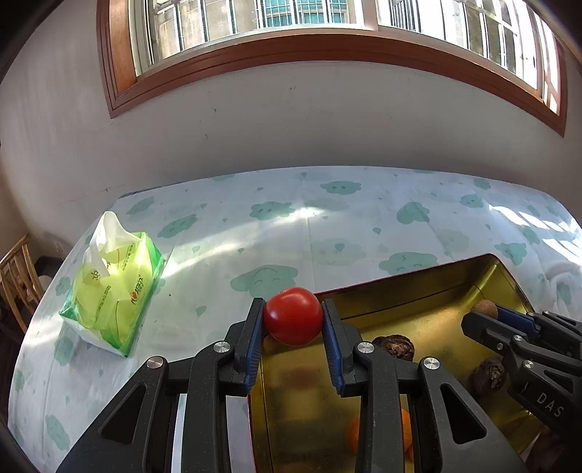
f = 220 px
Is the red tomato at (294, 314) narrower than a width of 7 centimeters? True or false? true
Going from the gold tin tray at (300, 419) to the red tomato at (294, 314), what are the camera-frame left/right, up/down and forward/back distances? 0.5 centimeters to the left, 9.2 centimeters up and 2.4 centimeters back
